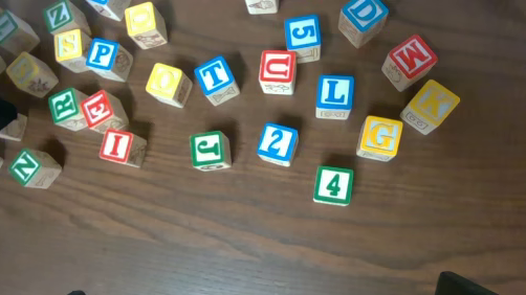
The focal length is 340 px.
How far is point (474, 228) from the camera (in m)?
0.293
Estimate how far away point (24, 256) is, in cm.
36.4
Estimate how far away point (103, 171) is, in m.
0.358
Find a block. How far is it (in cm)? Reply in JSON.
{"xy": [410, 62], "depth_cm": 28.6}
